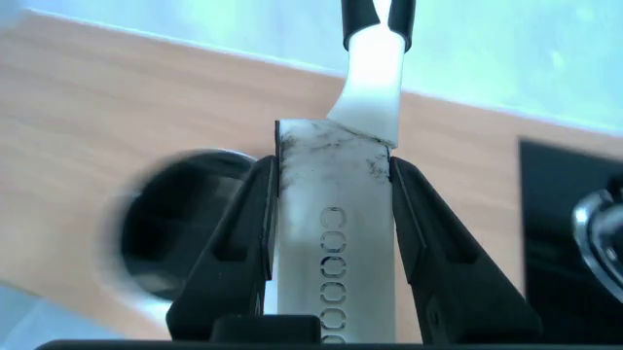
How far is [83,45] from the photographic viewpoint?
86.0cm

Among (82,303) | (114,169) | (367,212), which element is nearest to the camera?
(367,212)

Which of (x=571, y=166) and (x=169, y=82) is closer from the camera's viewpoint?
(x=571, y=166)

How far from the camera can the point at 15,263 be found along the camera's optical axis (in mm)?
471

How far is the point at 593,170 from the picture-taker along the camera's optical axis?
53.6 centimetres

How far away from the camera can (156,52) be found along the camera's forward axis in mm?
786

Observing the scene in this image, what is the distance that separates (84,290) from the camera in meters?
0.44

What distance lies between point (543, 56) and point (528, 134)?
14.7 cm

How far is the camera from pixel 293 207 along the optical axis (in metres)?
0.12

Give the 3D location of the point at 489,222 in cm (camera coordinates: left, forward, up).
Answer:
(-28.2, 49.1, -7.2)

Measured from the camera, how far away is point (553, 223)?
19.10 inches

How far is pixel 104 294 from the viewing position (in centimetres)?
43.6

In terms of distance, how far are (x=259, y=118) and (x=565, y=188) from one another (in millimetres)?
571

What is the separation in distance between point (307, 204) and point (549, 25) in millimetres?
549

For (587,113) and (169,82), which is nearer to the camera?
(587,113)

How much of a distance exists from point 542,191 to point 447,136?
0.588ft

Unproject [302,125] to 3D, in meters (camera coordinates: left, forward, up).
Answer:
(0.003, 0.129, 0.021)

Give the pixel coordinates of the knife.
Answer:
(335, 214)
